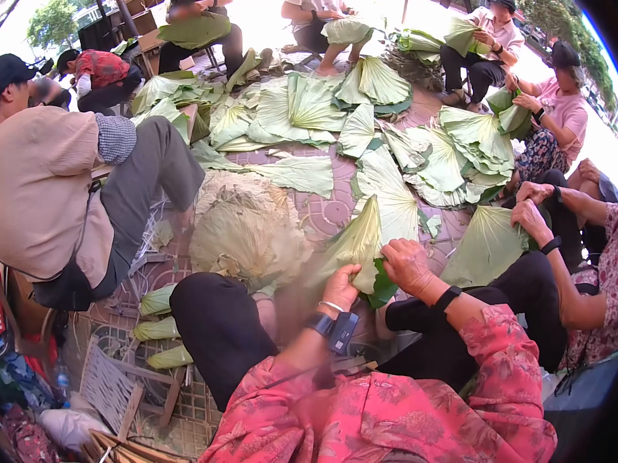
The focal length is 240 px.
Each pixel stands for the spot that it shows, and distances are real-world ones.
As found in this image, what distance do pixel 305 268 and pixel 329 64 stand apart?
120.8 centimetres

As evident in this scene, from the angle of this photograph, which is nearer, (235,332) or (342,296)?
(235,332)

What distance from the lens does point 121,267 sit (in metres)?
0.458

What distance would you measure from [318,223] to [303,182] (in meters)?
0.186

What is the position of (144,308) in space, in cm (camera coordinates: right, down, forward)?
(-52.7, 25.9, 60.9)

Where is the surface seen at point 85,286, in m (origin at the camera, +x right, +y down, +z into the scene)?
(-0.510, 0.137, 0.355)

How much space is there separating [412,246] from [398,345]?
1.395 ft

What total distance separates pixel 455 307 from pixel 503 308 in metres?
0.095

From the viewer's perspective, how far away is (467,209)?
33.01 inches

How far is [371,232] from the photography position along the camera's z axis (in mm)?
504

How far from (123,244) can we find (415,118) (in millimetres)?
1361

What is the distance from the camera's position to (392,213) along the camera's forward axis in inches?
33.50

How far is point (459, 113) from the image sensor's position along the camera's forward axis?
934 mm

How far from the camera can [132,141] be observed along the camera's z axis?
1.384ft

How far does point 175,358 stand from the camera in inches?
22.02

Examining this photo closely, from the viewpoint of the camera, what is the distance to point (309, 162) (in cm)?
96.4

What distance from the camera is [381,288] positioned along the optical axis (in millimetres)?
621

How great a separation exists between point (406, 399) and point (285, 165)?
35.52 inches

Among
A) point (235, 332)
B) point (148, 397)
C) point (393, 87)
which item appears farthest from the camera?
point (393, 87)

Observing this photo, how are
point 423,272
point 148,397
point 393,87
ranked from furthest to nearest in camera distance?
1. point 393,87
2. point 148,397
3. point 423,272

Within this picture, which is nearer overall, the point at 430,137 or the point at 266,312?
the point at 266,312

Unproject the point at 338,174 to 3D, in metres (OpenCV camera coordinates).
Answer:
(0.120, -0.229, 0.934)

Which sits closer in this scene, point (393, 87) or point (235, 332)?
point (235, 332)
